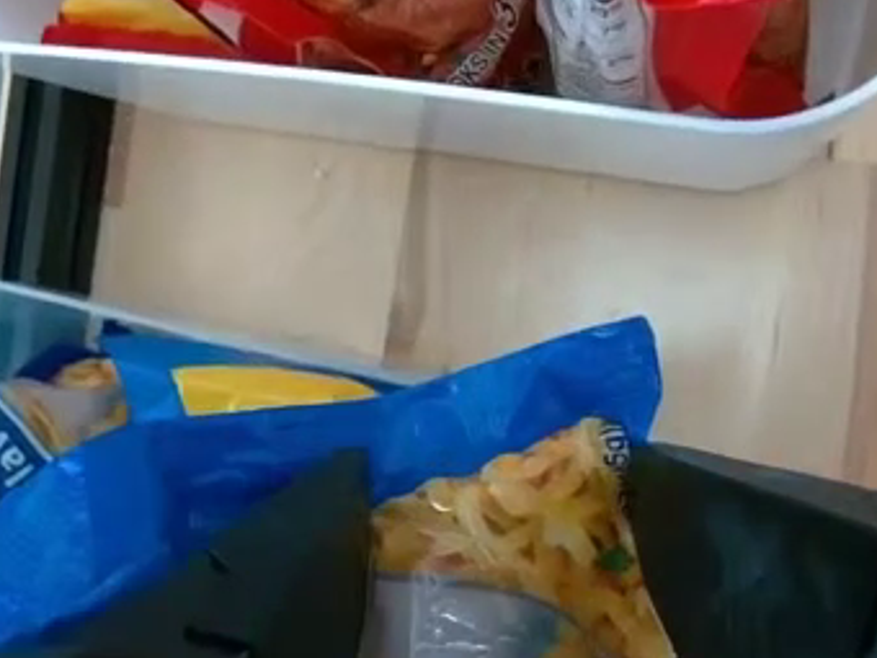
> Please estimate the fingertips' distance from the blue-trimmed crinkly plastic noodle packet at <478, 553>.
Close to 1.3 centimetres.
